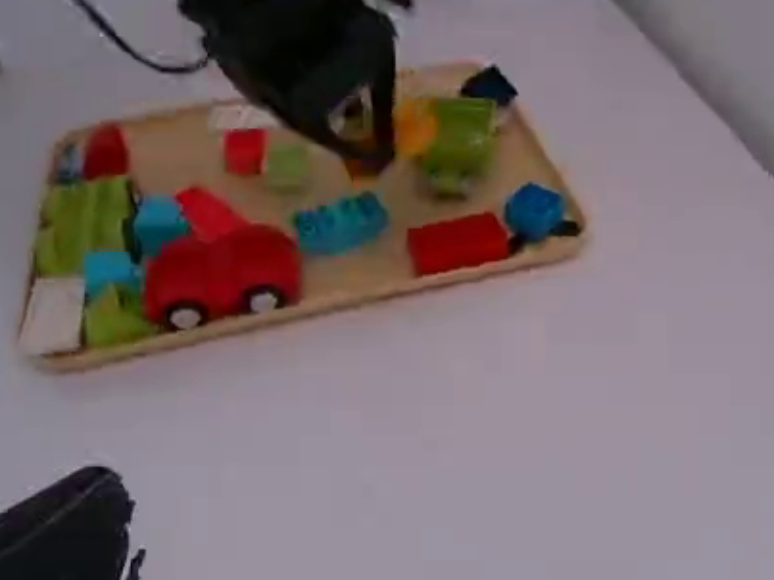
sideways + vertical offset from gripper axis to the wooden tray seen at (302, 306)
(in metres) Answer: Left 0.118 metres / down 0.178 metres.
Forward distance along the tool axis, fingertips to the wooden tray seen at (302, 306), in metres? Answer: Approx. 0.336 metres.
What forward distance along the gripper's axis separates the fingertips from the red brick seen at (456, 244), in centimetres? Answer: Approx. 38.1 centimetres.
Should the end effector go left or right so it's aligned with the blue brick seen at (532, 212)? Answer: Right.
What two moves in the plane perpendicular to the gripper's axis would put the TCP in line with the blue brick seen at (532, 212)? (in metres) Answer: Right 0.029 metres / down 0.143 metres.
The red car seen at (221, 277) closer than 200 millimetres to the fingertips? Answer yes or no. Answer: No.
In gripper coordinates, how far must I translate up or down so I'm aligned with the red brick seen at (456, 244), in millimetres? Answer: Down 158 millimetres.
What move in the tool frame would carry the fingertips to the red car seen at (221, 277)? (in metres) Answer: Left 0.166 metres / down 0.157 metres / forward 0.336 metres.
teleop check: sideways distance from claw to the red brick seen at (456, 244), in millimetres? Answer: Left 23 millimetres.
